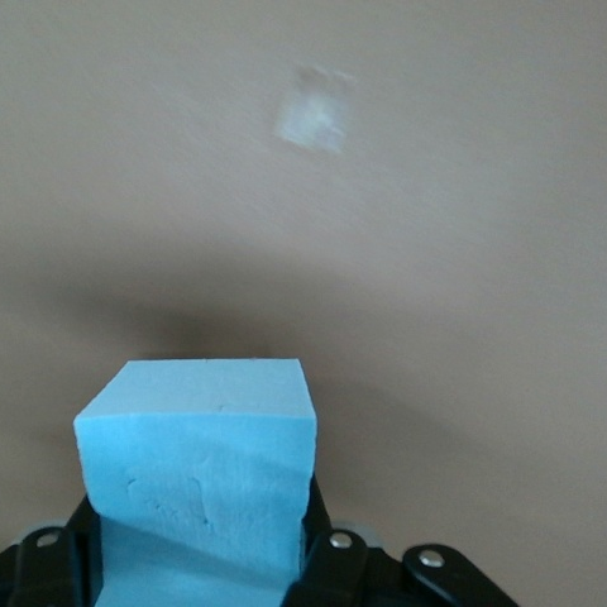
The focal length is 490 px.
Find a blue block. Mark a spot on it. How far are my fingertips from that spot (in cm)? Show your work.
Where the fingertips would meet: at (207, 494), depth ≈ 16.4 cm
Blue block: at (199, 448), depth ≈ 12.5 cm
Forward = object depth − fingertip depth = 12.5 − 16.4 = -3.9 cm
Right of the fingertips ≈ 0.0 cm
Down from the fingertips ≈ -2.7 cm
Distance = √(forward² + right² + down²) = √((-3.9)² + 0.0² + (-2.7)²) = 4.7 cm
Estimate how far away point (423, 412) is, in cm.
21.3
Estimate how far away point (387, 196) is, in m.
0.197
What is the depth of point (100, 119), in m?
0.196
